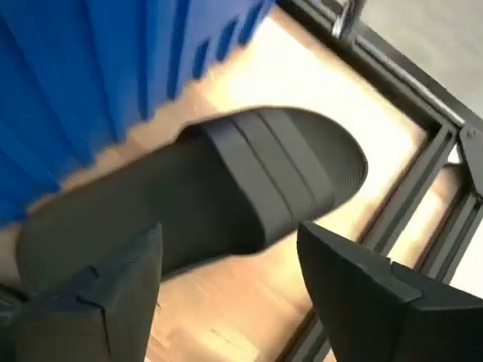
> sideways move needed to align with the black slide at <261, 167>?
2.7cm right
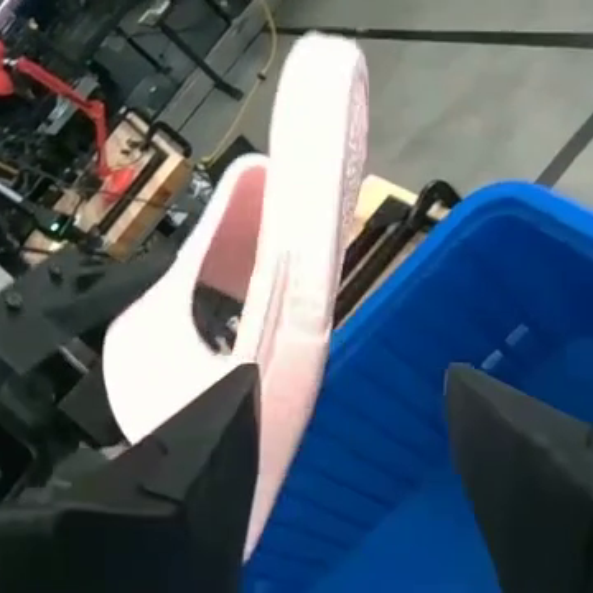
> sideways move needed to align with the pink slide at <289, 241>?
1.7cm left
